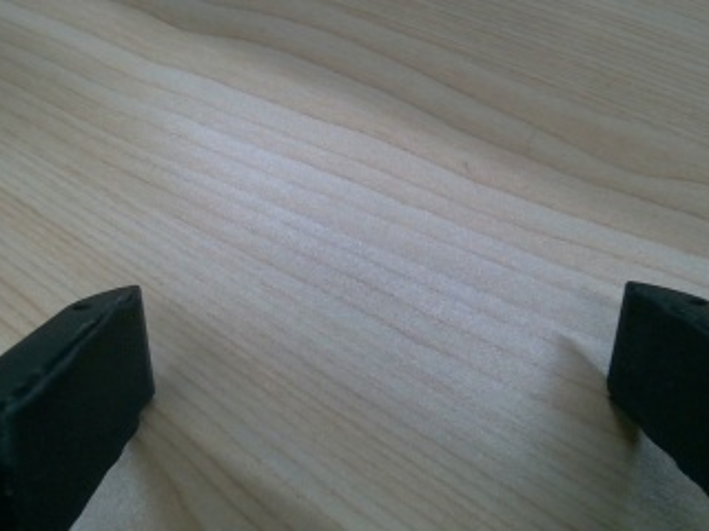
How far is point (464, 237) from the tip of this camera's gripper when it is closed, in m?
0.02

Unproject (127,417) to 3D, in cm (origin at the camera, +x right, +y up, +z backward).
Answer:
(-3.5, -2.3, -7.3)

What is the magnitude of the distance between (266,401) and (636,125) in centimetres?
11.9

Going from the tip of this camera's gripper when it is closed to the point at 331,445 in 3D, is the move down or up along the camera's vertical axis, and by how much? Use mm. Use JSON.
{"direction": "down", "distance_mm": 28}

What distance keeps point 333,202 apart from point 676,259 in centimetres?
8.1

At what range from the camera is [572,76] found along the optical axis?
13.9 centimetres

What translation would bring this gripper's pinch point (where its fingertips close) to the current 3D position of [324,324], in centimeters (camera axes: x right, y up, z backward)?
(-1.1, -0.6, 1.0)

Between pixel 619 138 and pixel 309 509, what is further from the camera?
pixel 619 138

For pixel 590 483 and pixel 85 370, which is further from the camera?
pixel 590 483

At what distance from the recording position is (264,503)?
3.43 inches

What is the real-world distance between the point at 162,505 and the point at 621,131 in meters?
0.14

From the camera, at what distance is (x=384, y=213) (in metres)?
0.12

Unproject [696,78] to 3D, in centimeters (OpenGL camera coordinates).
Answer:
(9.8, 5.4, -14.0)

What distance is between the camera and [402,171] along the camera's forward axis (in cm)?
12.2

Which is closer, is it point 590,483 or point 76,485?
point 76,485

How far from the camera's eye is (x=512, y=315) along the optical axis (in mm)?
106

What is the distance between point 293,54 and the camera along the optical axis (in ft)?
0.46

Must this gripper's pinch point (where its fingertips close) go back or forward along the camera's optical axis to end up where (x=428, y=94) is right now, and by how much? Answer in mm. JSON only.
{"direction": "forward", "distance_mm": 22}

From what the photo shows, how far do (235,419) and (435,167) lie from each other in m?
0.08

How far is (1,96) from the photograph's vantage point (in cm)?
13.0

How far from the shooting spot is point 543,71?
140 millimetres

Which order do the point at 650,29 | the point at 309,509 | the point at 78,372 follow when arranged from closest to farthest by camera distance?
the point at 78,372
the point at 309,509
the point at 650,29

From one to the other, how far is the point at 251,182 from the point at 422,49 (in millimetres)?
67

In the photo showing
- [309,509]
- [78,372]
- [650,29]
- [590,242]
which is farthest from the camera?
[650,29]

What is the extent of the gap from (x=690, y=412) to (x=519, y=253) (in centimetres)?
5.0

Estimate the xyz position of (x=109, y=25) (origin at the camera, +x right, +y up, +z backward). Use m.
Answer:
(-0.075, 0.074, -0.144)

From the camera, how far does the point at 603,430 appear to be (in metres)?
0.10
